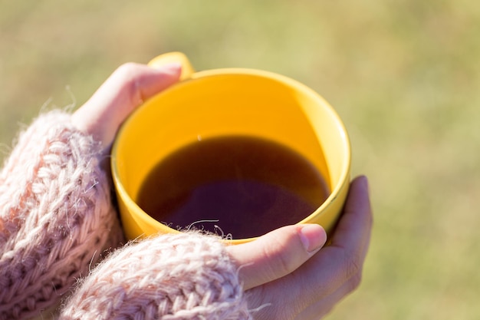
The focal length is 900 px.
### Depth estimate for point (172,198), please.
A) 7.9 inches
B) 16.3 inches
B

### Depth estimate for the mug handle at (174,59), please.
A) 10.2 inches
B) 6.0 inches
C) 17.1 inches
C

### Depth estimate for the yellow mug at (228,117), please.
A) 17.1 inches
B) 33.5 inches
A

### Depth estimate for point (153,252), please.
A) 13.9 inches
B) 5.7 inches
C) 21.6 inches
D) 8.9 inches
A

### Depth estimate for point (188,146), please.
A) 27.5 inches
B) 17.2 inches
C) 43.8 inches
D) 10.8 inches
B

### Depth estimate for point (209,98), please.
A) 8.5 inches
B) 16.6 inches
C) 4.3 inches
B

